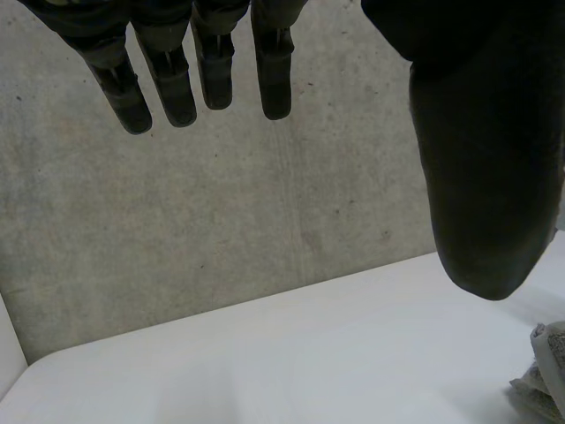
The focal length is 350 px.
[INFO] depth order the surface at 230,283 vs the white table @ 310,353 - farther: the surface at 230,283
